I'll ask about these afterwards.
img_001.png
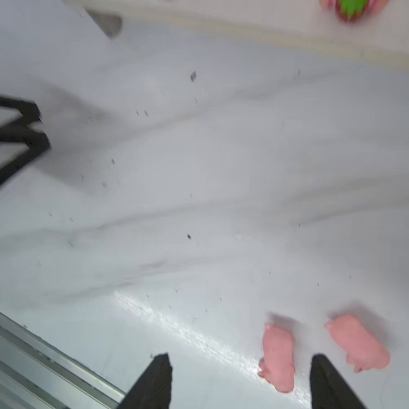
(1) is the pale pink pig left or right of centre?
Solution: right
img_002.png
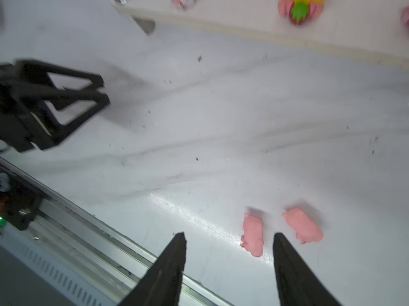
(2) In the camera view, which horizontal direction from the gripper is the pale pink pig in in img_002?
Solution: right
